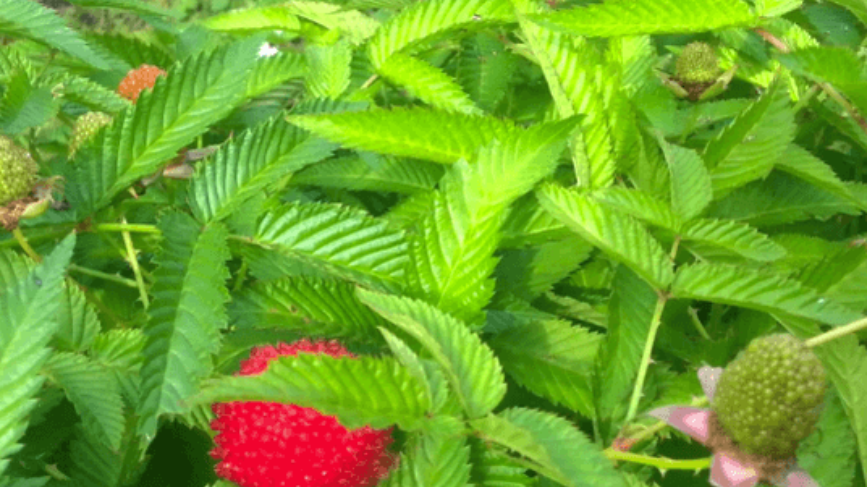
how far away is the serrated leaf near (334,389) from the camera in this shot
Give it in inches. 8.5 inches, roughly.
Measure the green unripe raspberry near (770,395) to the serrated leaf near (334,389), straight line. Give it in inches. roughly 2.7 inches
how far away is the plant stem near (646,358) from the camera in this shot
Give it in inches. About 9.7 inches from the camera.
Looking at this photo, what's the depth of the green unripe raspberry near (770,395)? Give it in inches. 8.5 inches, roughly.
